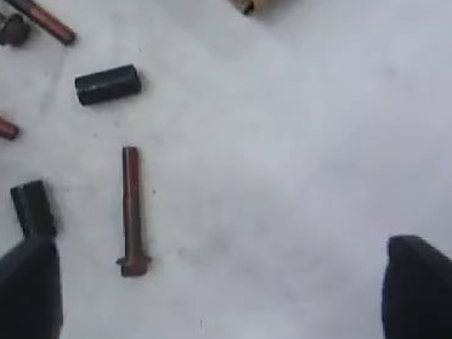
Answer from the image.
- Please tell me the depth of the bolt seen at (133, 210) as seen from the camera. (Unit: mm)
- 336 millimetres
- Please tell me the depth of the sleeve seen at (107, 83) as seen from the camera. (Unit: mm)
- 332 millimetres
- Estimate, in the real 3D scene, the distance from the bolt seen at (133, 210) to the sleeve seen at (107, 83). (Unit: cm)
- 7.3 centimetres
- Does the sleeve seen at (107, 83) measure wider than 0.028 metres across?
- Nope
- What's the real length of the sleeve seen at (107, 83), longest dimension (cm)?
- 3.6 centimetres
